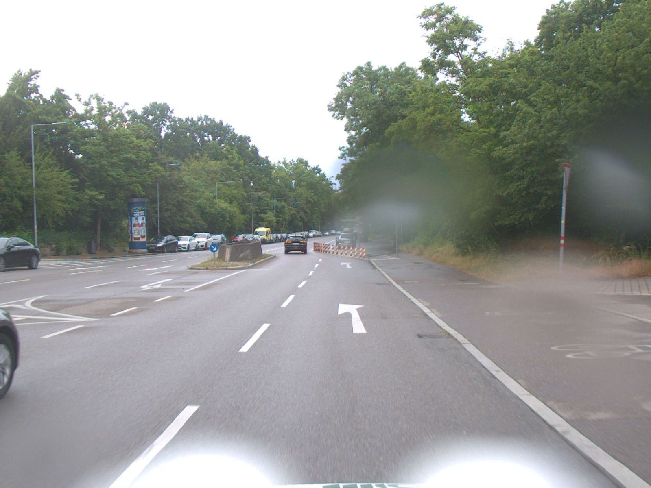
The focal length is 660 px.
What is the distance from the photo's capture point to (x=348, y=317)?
519 inches

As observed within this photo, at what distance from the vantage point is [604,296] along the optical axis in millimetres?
15923

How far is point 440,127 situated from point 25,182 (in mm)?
29471

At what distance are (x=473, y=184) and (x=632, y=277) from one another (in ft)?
34.6

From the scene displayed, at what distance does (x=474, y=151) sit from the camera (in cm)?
2424

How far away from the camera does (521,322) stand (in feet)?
37.6

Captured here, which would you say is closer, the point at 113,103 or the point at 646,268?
the point at 646,268

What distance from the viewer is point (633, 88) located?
19440 millimetres

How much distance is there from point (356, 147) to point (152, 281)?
5855 cm

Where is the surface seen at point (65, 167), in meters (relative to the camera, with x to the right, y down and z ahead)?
(-19.95, -5.58, 50.85)

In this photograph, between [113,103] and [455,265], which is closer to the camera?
[455,265]

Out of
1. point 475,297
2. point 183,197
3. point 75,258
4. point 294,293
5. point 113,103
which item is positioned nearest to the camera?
point 475,297

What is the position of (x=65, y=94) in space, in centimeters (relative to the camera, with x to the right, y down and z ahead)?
(-1985, -1088, 5061)

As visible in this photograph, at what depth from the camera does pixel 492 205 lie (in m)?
25.0

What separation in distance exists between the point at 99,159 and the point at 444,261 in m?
32.3

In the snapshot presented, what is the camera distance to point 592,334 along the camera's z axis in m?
9.67

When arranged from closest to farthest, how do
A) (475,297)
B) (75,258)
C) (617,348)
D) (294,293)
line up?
(617,348), (475,297), (294,293), (75,258)

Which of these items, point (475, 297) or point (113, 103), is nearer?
point (475, 297)

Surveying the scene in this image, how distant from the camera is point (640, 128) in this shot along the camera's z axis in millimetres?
20829

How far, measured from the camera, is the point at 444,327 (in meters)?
11.6

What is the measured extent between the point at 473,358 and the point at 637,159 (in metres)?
14.3

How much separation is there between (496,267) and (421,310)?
1097cm

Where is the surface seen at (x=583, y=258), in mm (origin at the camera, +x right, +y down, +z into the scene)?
(8940, 484, 22538)
